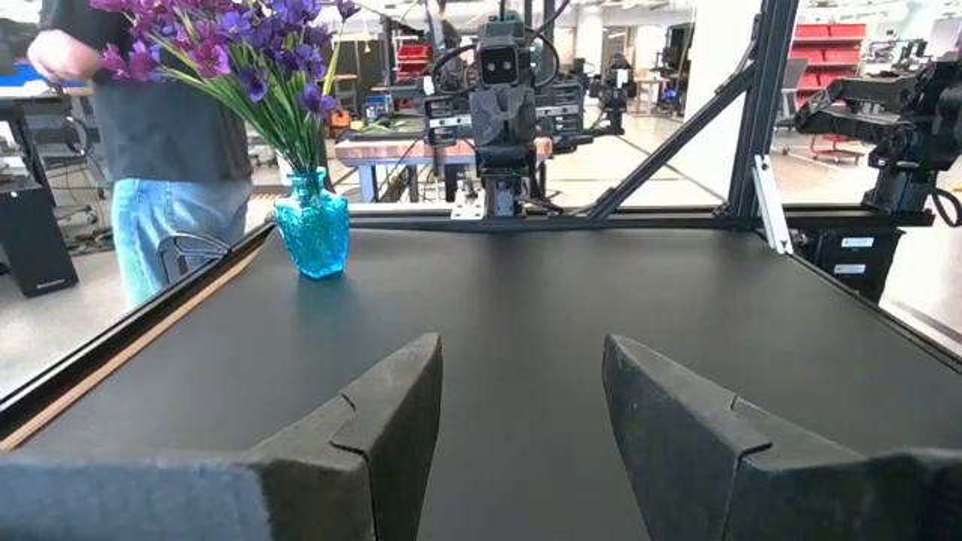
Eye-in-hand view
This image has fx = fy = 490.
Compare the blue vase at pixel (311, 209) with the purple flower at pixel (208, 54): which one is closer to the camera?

the purple flower

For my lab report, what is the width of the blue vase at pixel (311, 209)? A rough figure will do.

81 millimetres

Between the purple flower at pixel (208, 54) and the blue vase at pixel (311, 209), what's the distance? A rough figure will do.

195 millimetres

